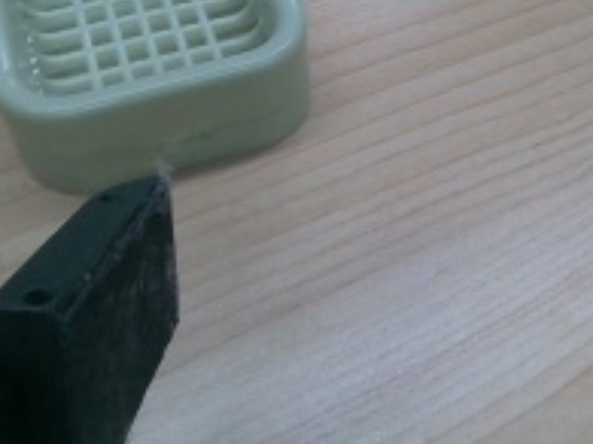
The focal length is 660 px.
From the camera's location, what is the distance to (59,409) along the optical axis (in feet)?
0.23

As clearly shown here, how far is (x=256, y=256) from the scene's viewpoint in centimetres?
17.8

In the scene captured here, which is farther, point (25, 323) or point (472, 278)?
point (472, 278)

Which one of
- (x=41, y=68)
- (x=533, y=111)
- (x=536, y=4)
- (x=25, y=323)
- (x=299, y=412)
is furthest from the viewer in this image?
(x=536, y=4)

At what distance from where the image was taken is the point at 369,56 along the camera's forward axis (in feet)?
0.70

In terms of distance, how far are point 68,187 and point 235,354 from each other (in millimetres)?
66

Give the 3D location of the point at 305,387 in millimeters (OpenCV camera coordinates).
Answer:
(2, 40, 161)

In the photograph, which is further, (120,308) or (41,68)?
(41,68)

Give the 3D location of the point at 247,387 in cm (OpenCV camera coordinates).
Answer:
(-1.1, 3.9, 16.1)

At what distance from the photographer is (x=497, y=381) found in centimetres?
16.2

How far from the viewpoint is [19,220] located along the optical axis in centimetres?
18.3

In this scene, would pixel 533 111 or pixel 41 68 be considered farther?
pixel 533 111

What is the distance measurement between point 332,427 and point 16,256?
93mm

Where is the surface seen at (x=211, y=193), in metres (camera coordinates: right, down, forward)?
(-0.024, -0.008, 0.188)

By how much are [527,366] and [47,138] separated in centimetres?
13.2

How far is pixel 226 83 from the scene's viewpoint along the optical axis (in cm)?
16.9

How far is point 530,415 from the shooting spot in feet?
0.52

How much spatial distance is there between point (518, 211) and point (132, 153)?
10.8 cm

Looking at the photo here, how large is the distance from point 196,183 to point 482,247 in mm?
82

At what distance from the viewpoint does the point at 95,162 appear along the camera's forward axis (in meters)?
0.18

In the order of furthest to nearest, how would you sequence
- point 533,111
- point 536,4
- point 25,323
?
point 536,4
point 533,111
point 25,323

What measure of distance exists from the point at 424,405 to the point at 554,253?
57 millimetres

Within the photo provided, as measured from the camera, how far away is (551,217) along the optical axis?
0.606 ft
